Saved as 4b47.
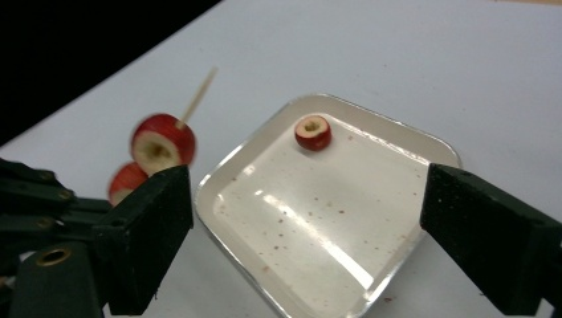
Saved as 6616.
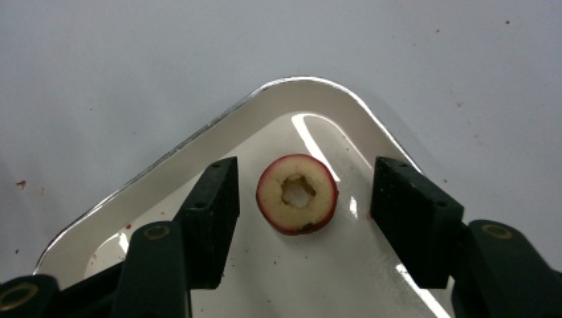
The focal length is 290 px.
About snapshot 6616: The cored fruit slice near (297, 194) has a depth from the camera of 10.5 cm.
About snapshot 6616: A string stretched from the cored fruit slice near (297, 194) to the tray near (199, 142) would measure 4.4 cm.
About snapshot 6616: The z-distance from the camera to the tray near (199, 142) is 11.4 cm.
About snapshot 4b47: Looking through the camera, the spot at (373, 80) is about 27.8 cm away.
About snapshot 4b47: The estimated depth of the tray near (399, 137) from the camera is 21.6 cm.
